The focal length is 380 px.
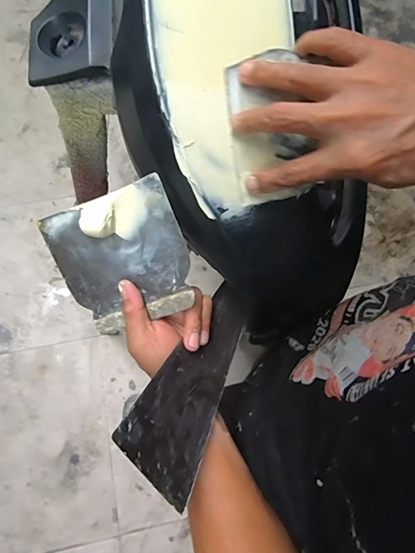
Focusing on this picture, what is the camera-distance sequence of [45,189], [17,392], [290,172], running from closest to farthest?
[290,172] → [17,392] → [45,189]

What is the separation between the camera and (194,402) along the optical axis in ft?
1.10

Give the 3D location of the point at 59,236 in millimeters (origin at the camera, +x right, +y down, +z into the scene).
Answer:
(-130, -36, 323)

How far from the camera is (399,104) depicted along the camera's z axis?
0.22 m

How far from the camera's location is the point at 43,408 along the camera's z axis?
1.25 meters

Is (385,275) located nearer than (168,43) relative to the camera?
No

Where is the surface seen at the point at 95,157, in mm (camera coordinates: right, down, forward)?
(-135, -144, 442)

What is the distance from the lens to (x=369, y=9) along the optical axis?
7.179 ft

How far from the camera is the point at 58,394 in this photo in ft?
4.16

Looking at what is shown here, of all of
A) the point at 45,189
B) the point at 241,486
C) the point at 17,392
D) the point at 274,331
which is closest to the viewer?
the point at 241,486

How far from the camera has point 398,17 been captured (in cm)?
214.3

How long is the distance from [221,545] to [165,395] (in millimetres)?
133

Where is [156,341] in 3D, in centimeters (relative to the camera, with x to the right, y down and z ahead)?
(-4.4, 5.3, 32.4)

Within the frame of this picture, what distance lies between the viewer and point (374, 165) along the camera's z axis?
232mm

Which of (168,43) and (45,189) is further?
(45,189)

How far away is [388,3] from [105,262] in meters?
2.60

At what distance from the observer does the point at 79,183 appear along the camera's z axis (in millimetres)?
492

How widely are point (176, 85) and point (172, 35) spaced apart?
0.04 m

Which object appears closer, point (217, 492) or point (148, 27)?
point (148, 27)

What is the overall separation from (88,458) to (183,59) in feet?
4.12

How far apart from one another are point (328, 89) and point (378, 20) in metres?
2.54

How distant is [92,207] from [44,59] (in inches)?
6.10

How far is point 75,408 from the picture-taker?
126.2 cm
